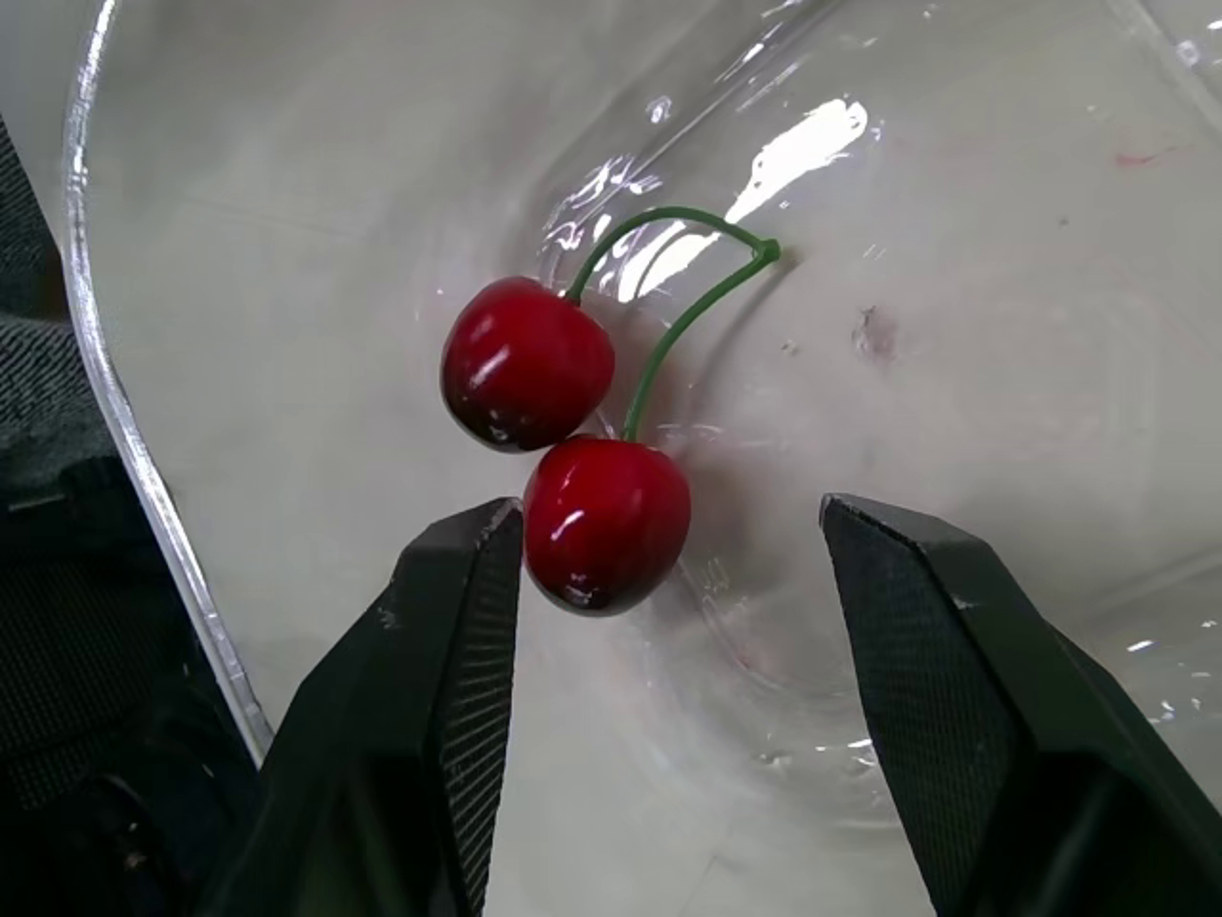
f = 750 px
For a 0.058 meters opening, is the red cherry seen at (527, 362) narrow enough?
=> yes
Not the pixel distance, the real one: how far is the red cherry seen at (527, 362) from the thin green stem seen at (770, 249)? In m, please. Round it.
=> 0.04 meters
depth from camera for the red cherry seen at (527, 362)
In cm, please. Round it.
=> 12 centimeters
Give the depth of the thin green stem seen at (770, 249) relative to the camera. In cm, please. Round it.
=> 12 centimeters
